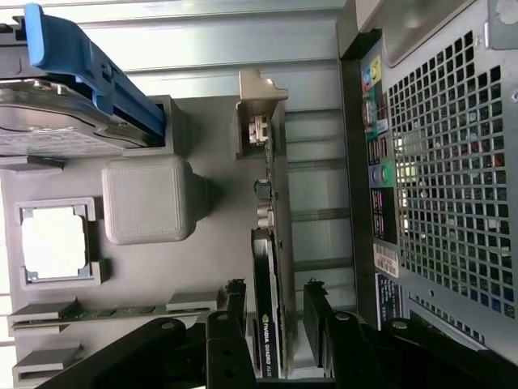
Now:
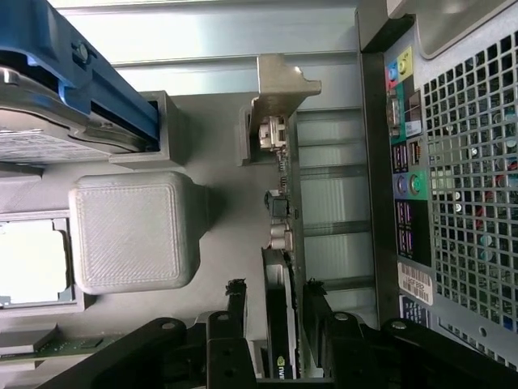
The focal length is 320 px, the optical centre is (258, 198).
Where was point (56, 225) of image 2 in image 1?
[76, 211]
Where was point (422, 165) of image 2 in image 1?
[389, 157]
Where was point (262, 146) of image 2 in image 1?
[251, 141]
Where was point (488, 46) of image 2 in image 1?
[430, 59]
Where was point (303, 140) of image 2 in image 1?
[291, 137]
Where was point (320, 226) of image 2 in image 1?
[306, 213]
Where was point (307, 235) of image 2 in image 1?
[295, 220]
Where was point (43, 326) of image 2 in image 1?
[65, 298]
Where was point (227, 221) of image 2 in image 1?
[223, 208]
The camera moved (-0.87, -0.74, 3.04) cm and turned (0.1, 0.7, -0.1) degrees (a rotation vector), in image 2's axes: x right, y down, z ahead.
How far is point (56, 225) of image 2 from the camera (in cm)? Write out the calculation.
Match in image 1: (76, 211)
Lens distortion: small
Without the rotation = (76, 211) rotated by (-0.1, -0.7, 0.1) degrees = (71, 211)
Shift in x = 71 - 56 = 15 px
Pixels from centre = 71 - 258 = -187 px
Depth = (focal length * move right - pixels from centre * move ahead) / shift = (320 * (-0.87) - (-187) * 3.04) / 15 = (-278.4 - (-568.48)) / 15 = 290.08 / 15 = 19.3 cm
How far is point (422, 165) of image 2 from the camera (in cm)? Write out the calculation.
Match in image 1: (389, 157)
Lens distortion: small
Without the rotation = (389, 157) rotated by (-0.1, -0.7, 0.1) degrees = (384, 158)
Shift in x = 384 - 422 = -38 px
Pixels from centre = 384 - 258 = 126 px
Depth = (focal length * move right - pixels from centre * move ahead) / shift = (320 * (-0.87) - 126 * 3.04) / (-38) = (-278.4 - 383.04) / (-38) = -661.44 / (-38) = 17.4 cm
